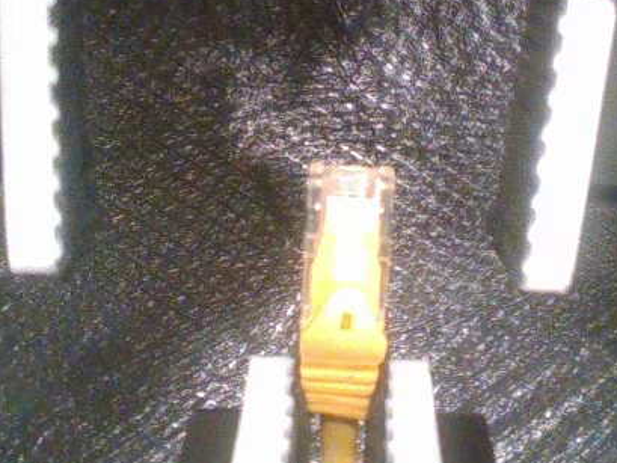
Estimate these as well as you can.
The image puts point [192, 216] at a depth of 43.6 cm.
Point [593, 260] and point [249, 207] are 17.2 cm apart.
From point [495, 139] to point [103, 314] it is 20.5 cm.
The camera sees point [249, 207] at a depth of 43.8 cm.
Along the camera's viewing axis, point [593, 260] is 45.2 cm out.
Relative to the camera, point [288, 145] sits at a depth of 43.8 cm.
